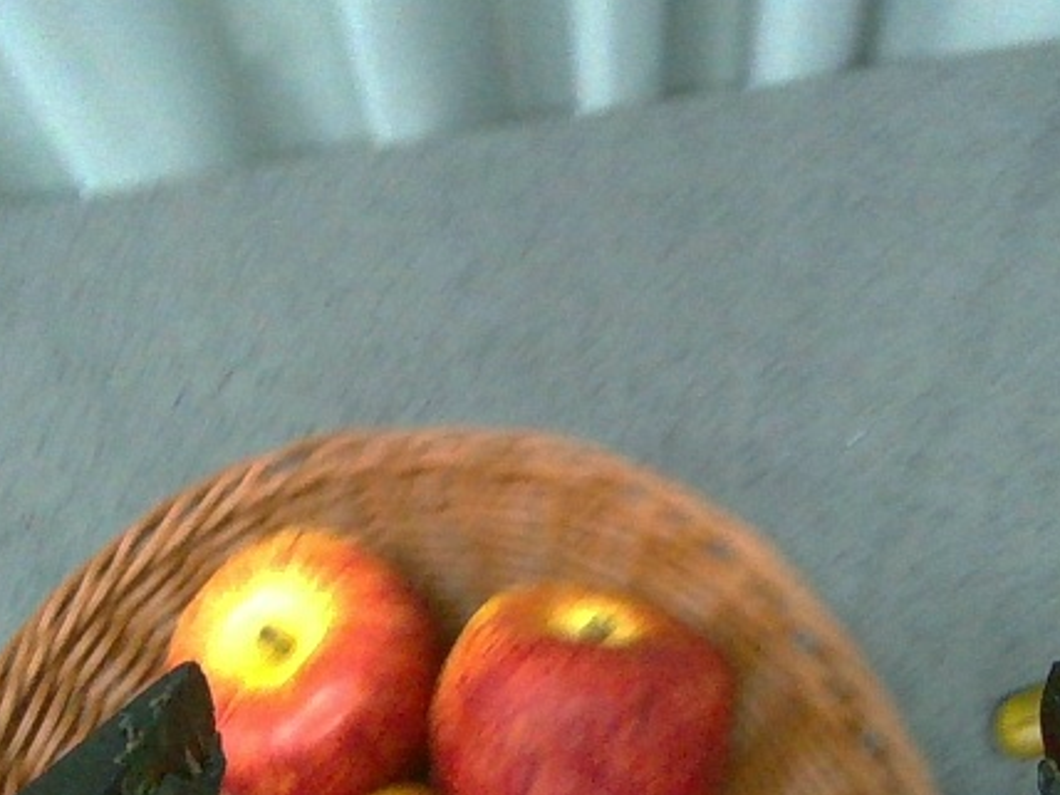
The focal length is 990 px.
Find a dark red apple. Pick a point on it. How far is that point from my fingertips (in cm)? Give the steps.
Where the fingertips would meet: pixel (619, 649), depth ≈ 10.2 cm
Dark red apple: pixel (583, 709), depth ≈ 20.7 cm
Forward = object depth − fingertip depth = 20.7 − 10.2 = 10.5 cm
Right of the fingertips ≈ 0.3 cm
Down from the fingertips ≈ 3.2 cm
Straight-line distance = √(forward² + right² + down²) = √(10.5² + 0.3² + 3.2²) = 11.0 cm
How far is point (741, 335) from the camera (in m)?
0.376
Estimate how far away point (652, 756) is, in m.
0.206
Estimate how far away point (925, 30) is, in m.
0.471
